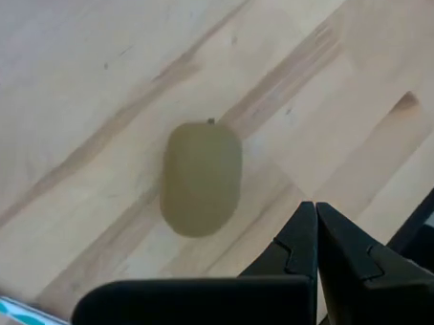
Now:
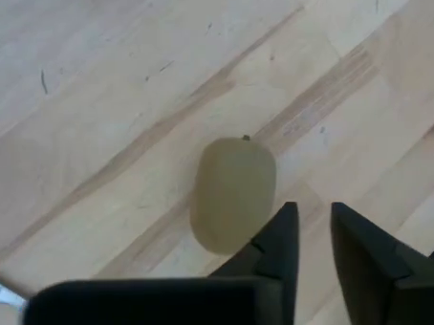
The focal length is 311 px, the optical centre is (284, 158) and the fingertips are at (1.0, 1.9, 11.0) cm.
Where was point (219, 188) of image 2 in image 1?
[185, 172]
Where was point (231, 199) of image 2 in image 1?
[198, 182]
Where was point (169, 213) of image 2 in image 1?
[139, 201]
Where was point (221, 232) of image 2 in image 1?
[192, 217]
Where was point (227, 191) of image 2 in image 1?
[193, 175]
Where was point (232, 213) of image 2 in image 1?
[200, 196]
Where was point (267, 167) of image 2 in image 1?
[234, 151]
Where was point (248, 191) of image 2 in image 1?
[213, 174]
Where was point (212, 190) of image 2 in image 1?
[178, 175]
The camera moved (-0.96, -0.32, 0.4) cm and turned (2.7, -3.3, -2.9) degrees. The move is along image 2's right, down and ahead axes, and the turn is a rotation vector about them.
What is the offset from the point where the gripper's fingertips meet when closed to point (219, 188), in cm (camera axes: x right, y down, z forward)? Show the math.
In image 1: (185, 172)
Lens distortion: small
Without the rotation = (185, 172) rotated by (-2.7, 3.3, 2.9) degrees = (203, 182)
Shift in x = 203 - 219 = -16 px
Pixels from centre = 203 - 284 = -81 px
Depth = (focal length * move right - pixels from centre * move ahead) / shift = (311 * (-0.96) - (-81) * 0.4) / (-16) = (-298.56 - (-32.4)) / (-16) = -266.16 / (-16) = 16.6 cm
Right of the camera = (x - centre x) * depth / focal length = (219 - 284) * 16.6 / 311 = -3.5 cm
Down from the camera = (y - centre y) * depth / focal length = (188 - 158) * 16.6 / 311 = 1.6 cm
From the fingertips = (right, down, depth) - fingertips = (-3.5, 1.6, 16.6) - (1.0, 1.9, 11.0) = (-4.5, -0.3, 5.6) cm
Between the fingers? no
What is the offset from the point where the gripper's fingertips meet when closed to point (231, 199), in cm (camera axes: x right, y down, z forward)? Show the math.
In image 1: (198, 182)
Lens distortion: small
Without the rotation = (198, 182) rotated by (-2.7, 3.3, 2.9) degrees = (215, 192)
Shift in x = 215 - 231 = -16 px
Pixels from centre = 215 - 284 = -69 px
Depth = (focal length * move right - pixels from centre * move ahead) / shift = (311 * (-0.96) - (-69) * 0.4) / (-16) = (-298.56 - (-27.6)) / (-16) = -270.96 / (-16) = 16.9 cm
Right of the camera = (x - centre x) * depth / focal length = (231 - 284) * 16.9 / 311 = -2.9 cm
Down from the camera = (y - centre y) * depth / focal length = (199 - 158) * 16.9 / 311 = 2.2 cm
From the fingertips = (right, down, depth) - fingertips = (-2.9, 2.2, 16.9) - (1.0, 1.9, 11.0) = (-3.9, 0.3, 5.9) cm
Between the fingers? no
